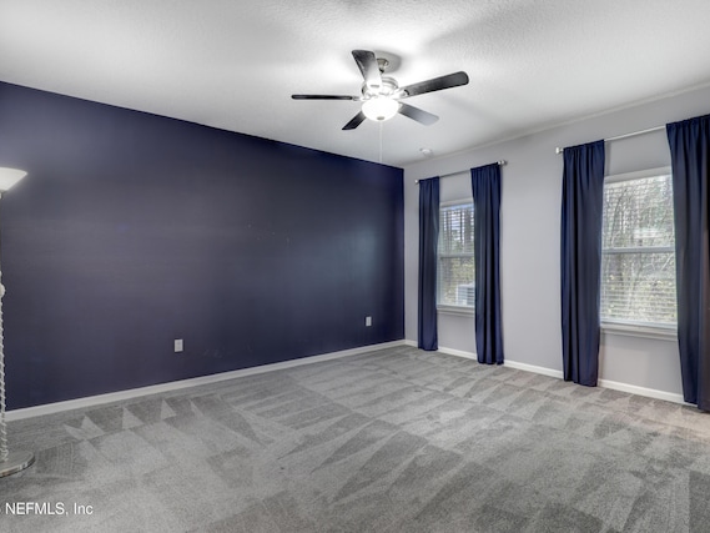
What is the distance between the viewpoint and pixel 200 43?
2586 millimetres

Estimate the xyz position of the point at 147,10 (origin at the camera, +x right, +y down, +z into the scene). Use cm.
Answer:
(-121, -150, 226)

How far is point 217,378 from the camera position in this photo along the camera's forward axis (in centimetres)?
414

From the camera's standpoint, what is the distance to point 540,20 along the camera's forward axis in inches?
93.7

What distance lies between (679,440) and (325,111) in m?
3.88

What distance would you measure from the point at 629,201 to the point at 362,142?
9.50ft

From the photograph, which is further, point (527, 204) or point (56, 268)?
point (527, 204)

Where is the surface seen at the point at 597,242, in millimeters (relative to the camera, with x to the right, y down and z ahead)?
(2387, -234, 3819)

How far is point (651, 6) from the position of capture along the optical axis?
225 cm

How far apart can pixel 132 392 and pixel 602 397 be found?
4373mm

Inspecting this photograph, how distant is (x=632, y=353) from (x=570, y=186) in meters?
1.74

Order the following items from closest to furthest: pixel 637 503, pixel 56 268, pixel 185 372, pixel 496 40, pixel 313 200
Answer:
1. pixel 637 503
2. pixel 496 40
3. pixel 56 268
4. pixel 185 372
5. pixel 313 200

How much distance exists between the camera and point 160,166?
383 centimetres

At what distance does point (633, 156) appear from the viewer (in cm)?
367

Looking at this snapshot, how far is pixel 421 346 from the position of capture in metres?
5.60

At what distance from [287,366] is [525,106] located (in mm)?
3790

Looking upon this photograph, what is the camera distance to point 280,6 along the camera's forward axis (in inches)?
88.2

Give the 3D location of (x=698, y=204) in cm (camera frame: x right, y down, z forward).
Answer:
(285, -52, 322)

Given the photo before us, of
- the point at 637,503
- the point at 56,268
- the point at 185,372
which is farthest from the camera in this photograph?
the point at 185,372

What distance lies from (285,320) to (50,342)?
7.36 feet

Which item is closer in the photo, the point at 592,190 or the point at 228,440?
the point at 228,440

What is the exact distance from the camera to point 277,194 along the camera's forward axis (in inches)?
184

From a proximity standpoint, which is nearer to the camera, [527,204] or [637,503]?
[637,503]
